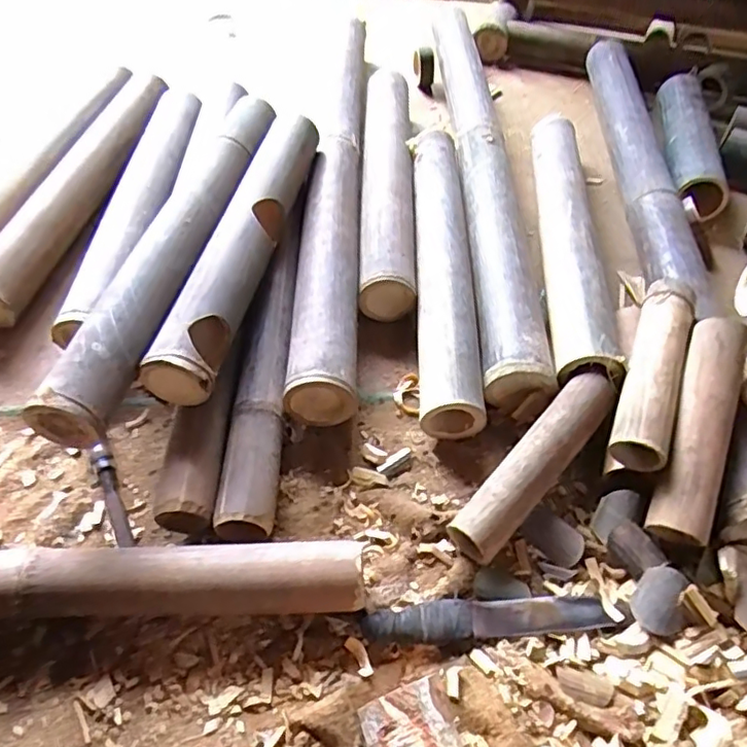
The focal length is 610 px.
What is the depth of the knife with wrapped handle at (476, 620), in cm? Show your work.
Edges: (362, 630), (601, 605)
Actual size ≈ 22.5 cm
Apparent size = √((601 − 362)² + (630 − 605)²) = 240 px
Depth = focal length × actual size / apparent size = 610 × 22.5 / 240 = 57.2 cm
